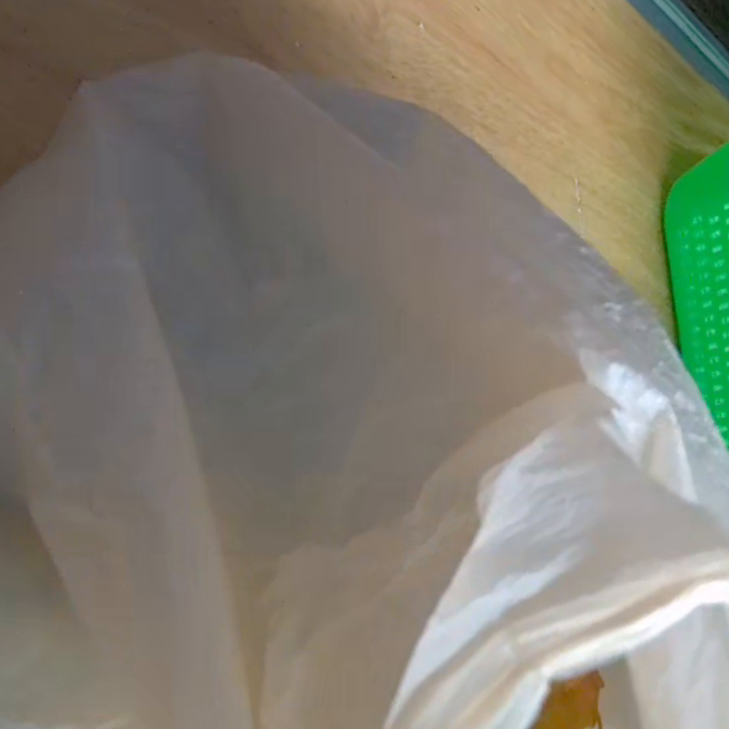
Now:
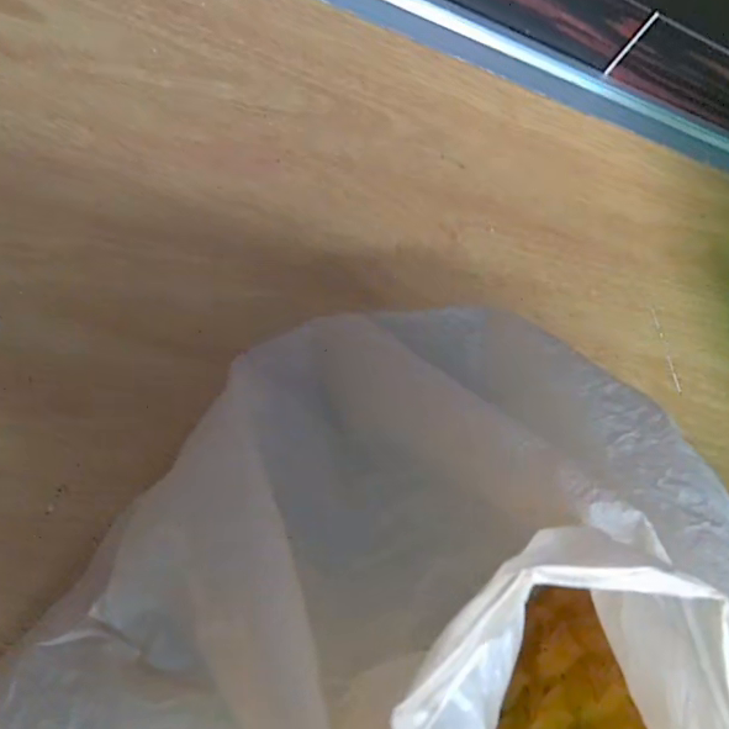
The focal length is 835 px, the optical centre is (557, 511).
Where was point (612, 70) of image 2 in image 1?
out of view
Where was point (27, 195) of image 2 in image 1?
out of view
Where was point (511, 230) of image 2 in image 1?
[442, 36]
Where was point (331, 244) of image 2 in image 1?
out of view
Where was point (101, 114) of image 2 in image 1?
out of view
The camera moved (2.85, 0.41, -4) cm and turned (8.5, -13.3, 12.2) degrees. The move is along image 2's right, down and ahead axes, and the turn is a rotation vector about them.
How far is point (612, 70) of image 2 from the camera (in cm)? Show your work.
Same point in image 1: out of view, so can't triangulate
Depth ≈ 52.3 cm
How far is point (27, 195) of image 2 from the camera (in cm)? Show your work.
Same point in image 1: out of view, so can't triangulate
Depth ≈ 31.6 cm
